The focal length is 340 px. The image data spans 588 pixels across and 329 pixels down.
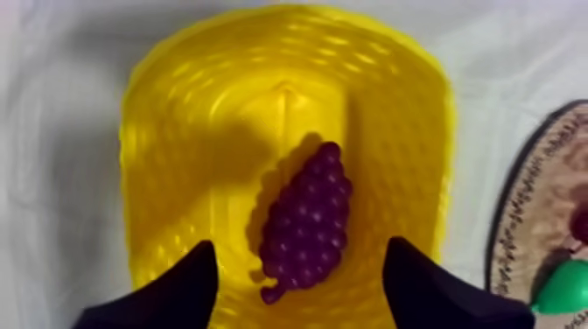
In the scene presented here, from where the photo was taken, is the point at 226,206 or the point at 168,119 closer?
the point at 168,119

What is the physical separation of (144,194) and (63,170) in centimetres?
15.8

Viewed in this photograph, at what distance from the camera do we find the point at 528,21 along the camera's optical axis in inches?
10.71

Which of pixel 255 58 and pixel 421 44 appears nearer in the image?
pixel 255 58

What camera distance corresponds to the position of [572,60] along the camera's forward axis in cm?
27.9

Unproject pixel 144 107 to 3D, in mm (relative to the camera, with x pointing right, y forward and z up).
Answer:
(-82, 172, 33)

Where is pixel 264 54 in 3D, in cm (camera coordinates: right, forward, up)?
(-2.0, 22.6, 7.8)

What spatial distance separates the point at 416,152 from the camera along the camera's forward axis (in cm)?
20.5

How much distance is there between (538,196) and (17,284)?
0.596 meters

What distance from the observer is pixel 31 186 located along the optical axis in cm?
26.7

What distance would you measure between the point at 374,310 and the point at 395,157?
11.4 centimetres

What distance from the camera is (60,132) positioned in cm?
26.2

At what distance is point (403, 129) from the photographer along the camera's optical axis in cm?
21.8

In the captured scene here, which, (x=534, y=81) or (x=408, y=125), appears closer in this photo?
(x=408, y=125)

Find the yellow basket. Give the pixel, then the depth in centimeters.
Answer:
(175, 131), 21.6 centimeters

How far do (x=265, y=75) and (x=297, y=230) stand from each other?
0.408ft

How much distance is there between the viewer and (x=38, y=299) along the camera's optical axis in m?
0.283

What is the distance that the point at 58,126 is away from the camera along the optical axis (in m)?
0.261
